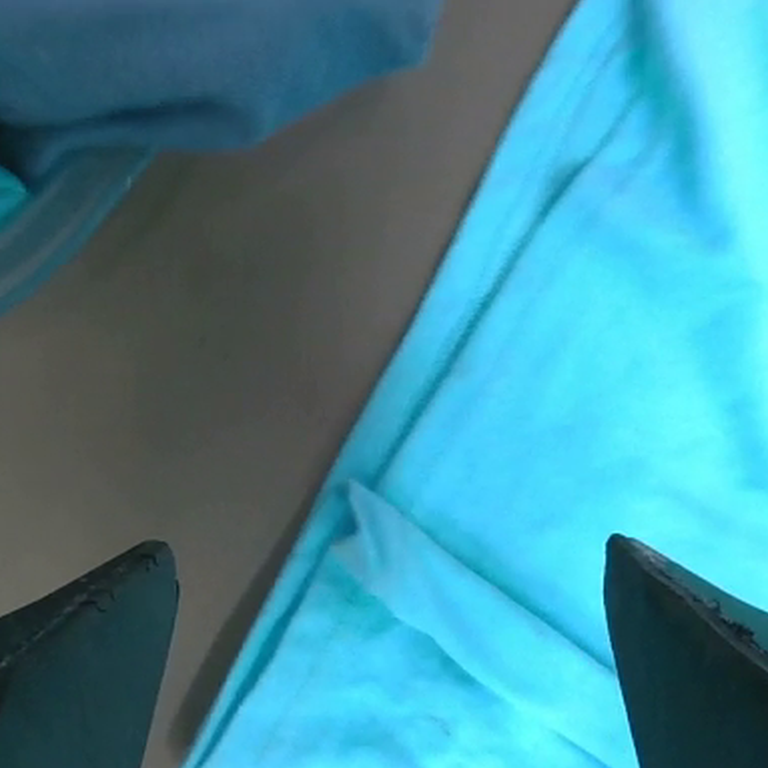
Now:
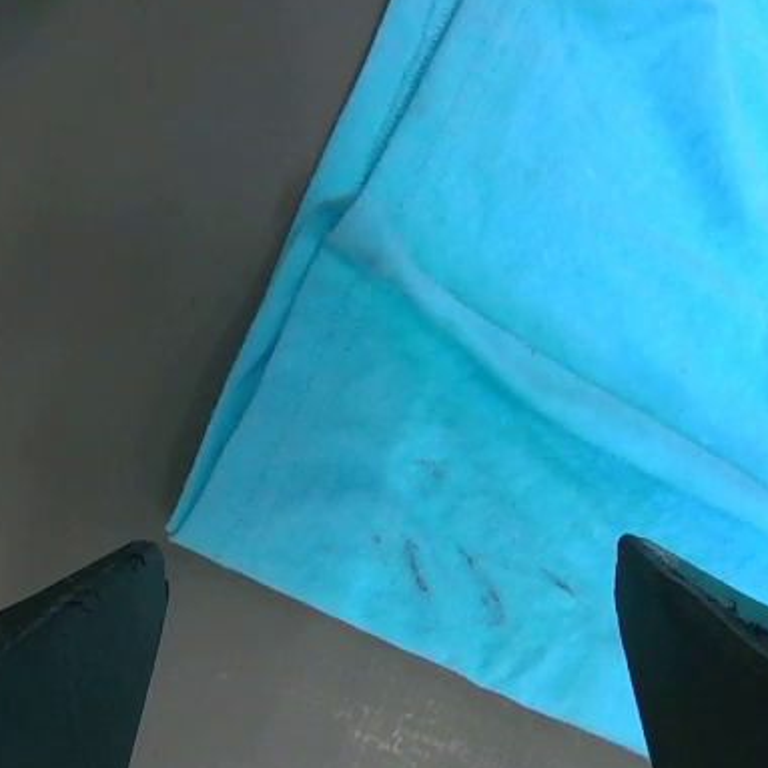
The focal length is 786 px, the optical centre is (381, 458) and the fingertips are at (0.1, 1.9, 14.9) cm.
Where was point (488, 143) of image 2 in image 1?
[523, 402]
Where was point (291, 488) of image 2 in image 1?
[301, 742]
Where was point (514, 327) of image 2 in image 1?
[526, 591]
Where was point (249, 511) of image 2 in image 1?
[259, 762]
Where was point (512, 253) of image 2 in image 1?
[536, 512]
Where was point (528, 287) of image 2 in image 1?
[549, 547]
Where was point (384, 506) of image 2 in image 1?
[390, 762]
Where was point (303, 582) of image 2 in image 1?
out of view
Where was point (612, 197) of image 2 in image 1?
[645, 457]
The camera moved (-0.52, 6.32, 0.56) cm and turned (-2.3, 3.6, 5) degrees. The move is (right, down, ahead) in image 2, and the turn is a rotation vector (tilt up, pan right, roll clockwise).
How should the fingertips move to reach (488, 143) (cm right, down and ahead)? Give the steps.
Same point in image 1: (523, 402)
Lens distortion: small
With the camera's turn undone = (523, 402) rotated by (2.3, -3.6, -5) degrees = (466, 361)
Disparity in y = 361 - 143 = 218 px
Pixels from centre = 361 - 458 = -97 px
Depth = (focal length * move down - pixels from centre * move ahead) / disparity = (786 * 6.32 - (-97) * 0.56) / 218 = (4967.52 - (-54.32)) / 218 = 5021.84 / 218 = 23.0 cm
Right of the camera = (x - centre x) * depth / focal length = (488 - 381) * 23.0 / 786 = 3.1 cm
Down from the camera = (y - centre y) * depth / focal length = (143 - 458) * 23.0 / 786 = -9.2 cm
From the fingertips = (right, down, depth) - fingertips = (3.1, -9.2, 23.0) - (0.1, 1.9, 14.9) = (3.0, -11.1, 8.1) cm
Between the fingers? no
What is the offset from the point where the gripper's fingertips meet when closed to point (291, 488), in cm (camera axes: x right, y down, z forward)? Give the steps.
Same point in image 1: (301, 742)
Lens distortion: small
With the camera's turn undone = (301, 742) rotated by (2.3, -3.6, -5) degrees = (276, 717)
Disparity in y = 717 - 488 = 229 px
Pixels from centre = 717 - 458 = 259 px
Depth = (focal length * move down - pixels from centre * move ahead) / disparity = (786 * 6.32 - 259 * 0.56) / 229 = (4967.52 - 145.04) / 229 = 4822.48 / 229 = 21.1 cm
Right of the camera = (x - centre x) * depth / focal length = (291 - 381) * 21.1 / 786 = -2.4 cm
Down from the camera = (y - centre y) * depth / focal length = (488 - 458) * 21.1 / 786 = 0.8 cm
From the fingertips = (right, down, depth) - fingertips = (-2.4, 0.8, 21.1) - (0.1, 1.9, 14.9) = (-2.5, -1.1, 6.2) cm
Between the fingers? no
